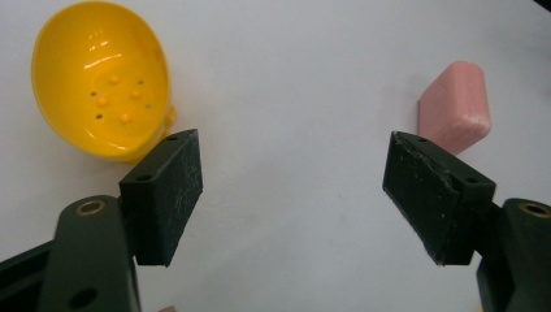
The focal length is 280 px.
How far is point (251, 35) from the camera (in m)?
0.288
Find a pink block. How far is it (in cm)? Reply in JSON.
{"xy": [455, 116], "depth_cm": 21.0}
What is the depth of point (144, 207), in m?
0.075
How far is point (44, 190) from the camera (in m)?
0.177
